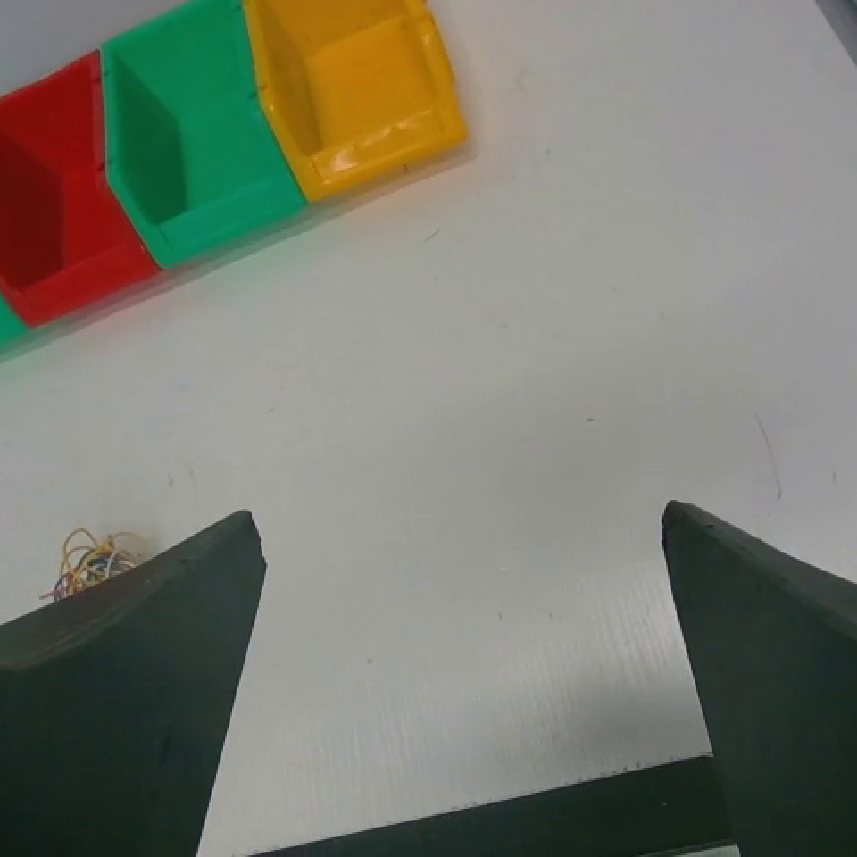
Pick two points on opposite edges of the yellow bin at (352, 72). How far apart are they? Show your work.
Actual size ≈ 12.2 cm
Edge pixels: (263, 106), (441, 46)
Apparent size = √((441 − 263)² + (106 − 46)²) = 188 px
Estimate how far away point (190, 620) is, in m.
0.109
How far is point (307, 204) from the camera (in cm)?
48.9
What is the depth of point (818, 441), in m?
0.364
